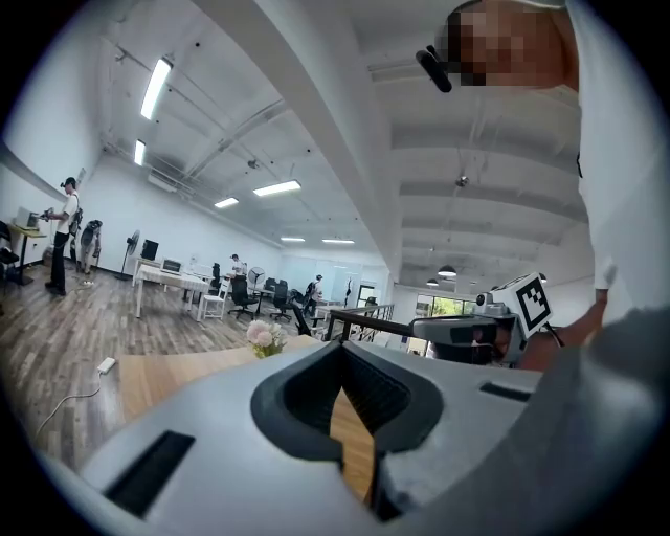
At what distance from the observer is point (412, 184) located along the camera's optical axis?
307.6cm

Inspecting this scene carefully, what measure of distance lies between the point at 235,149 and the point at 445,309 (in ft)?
25.359

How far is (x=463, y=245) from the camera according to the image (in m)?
4.785

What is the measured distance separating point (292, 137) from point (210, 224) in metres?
4.250

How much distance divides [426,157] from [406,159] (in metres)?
0.364

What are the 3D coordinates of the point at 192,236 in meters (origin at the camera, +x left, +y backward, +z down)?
(4.664, -4.017, -0.945)

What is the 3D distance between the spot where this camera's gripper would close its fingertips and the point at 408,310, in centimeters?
594.0

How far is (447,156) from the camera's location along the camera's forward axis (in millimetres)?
2058

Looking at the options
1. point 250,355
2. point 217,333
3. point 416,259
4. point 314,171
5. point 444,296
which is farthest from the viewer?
point 416,259

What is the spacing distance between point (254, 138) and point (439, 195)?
157.36 inches

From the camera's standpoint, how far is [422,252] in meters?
5.722

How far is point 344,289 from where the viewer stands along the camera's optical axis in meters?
5.436

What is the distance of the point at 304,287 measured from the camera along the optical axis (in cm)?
559.6

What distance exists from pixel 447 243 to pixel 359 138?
5441 mm

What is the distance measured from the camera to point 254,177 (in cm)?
366.0

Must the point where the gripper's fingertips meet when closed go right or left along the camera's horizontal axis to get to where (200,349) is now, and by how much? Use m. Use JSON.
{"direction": "left", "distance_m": 1.747}

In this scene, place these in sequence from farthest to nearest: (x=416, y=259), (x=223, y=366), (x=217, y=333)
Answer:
(x=416, y=259), (x=217, y=333), (x=223, y=366)

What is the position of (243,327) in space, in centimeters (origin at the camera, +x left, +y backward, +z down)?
(186.2, -278.2, 124.6)

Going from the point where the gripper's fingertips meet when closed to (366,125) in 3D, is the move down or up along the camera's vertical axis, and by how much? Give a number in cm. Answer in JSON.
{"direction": "up", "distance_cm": 138.7}

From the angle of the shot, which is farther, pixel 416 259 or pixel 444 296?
pixel 416 259

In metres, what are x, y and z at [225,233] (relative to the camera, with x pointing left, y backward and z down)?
(4.082, -5.078, -1.155)

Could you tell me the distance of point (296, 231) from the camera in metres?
6.216

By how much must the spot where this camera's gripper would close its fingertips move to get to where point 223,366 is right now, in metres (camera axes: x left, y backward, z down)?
(0.491, -0.412, 0.384)

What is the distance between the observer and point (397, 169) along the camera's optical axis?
2.751 meters

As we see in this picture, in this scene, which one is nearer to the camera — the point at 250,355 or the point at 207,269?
the point at 250,355

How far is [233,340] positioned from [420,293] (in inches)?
224.08

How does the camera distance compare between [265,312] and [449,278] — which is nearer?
[265,312]
